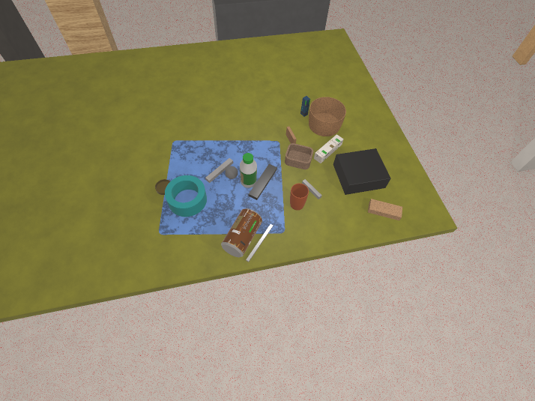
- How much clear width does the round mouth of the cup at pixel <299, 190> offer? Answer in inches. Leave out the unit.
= 2
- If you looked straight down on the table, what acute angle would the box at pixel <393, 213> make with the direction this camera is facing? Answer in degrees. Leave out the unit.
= 77
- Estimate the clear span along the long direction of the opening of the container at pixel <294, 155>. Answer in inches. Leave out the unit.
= 3
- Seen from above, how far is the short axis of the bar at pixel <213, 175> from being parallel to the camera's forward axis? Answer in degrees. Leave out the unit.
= 49
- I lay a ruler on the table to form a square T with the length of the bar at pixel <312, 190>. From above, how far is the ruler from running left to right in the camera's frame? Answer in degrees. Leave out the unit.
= 42
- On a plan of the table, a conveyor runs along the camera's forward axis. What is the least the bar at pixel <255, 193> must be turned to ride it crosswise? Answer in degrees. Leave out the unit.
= 62
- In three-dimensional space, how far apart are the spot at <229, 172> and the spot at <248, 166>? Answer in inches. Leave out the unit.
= 3
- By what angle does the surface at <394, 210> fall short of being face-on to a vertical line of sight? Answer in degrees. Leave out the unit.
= 2
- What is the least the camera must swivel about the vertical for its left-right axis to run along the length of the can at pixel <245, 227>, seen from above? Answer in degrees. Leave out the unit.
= 64
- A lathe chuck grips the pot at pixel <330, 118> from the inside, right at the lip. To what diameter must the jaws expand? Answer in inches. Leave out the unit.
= 5
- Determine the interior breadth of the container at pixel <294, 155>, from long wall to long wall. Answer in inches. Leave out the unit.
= 2
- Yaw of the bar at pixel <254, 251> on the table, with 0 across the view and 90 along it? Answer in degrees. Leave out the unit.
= 59
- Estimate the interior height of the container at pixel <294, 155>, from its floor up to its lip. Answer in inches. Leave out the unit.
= 1
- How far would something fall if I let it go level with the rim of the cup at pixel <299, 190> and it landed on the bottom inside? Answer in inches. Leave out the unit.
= 3
